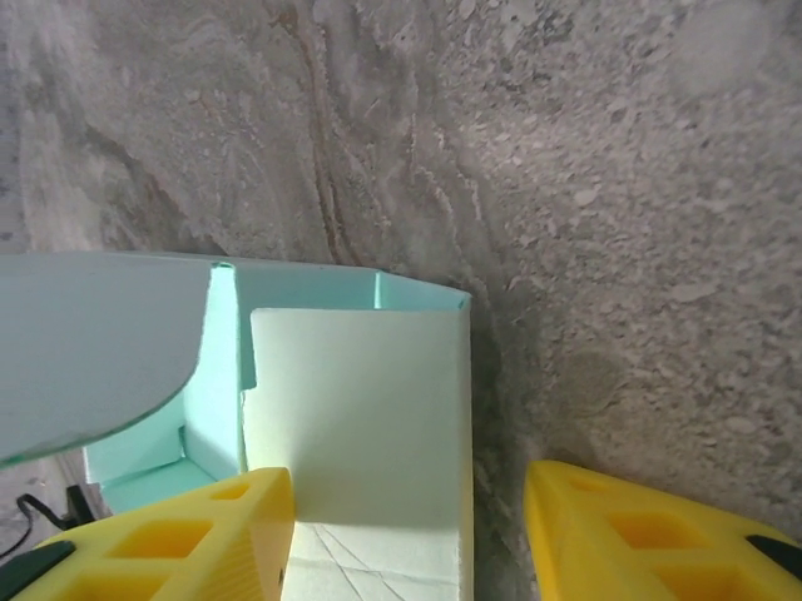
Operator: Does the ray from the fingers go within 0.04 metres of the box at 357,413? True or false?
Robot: True.
